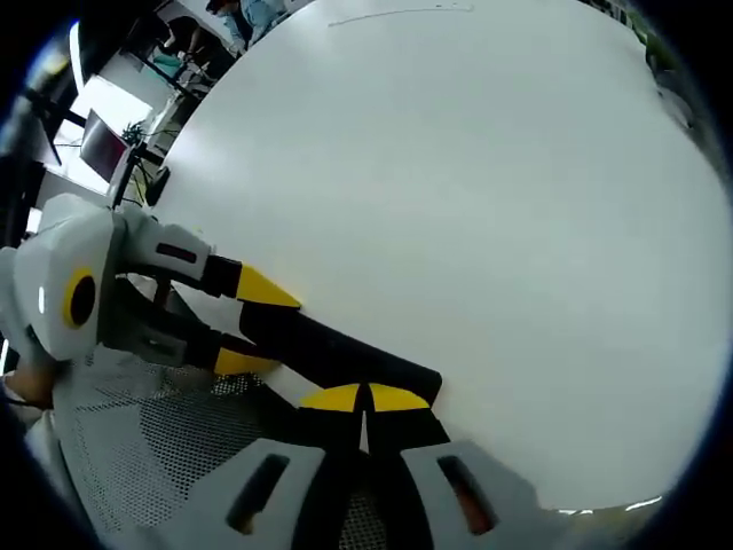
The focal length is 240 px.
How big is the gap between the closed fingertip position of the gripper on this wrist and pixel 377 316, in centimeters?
3.5

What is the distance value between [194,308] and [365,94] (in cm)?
29.0

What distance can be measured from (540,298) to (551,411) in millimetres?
70

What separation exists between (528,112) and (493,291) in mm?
151

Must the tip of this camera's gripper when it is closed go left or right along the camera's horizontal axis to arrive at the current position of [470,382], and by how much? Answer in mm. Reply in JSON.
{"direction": "right", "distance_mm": 47}

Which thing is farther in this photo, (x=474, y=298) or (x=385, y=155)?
(x=385, y=155)

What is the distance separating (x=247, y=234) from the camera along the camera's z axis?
0.676ft

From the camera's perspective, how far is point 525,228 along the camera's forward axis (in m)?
0.12

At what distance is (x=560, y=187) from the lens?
0.368 feet

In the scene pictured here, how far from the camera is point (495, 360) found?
114mm

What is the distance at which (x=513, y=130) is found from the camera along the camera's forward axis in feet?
0.43

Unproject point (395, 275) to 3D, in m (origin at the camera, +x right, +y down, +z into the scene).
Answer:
(0.019, 0.000, 0.146)

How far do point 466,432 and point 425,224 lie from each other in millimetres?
130

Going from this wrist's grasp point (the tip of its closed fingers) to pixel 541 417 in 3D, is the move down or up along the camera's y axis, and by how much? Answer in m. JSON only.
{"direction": "down", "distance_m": 0.027}

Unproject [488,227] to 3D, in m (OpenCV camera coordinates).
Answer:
(0.074, -0.029, 0.129)

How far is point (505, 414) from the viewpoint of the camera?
103 millimetres

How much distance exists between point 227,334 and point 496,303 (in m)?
0.17

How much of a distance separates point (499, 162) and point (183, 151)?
606mm

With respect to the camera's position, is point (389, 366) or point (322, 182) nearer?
point (389, 366)

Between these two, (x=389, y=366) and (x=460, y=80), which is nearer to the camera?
(x=389, y=366)

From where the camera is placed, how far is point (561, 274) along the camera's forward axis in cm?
10.6

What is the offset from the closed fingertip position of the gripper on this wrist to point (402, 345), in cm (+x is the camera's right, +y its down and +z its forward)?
(1.1, -1.4, 0.8)

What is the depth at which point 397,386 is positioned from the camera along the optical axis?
0.12 meters

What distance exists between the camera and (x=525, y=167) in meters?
0.12

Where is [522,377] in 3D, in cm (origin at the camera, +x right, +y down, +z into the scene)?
(8.8, 5.7, 10.5)
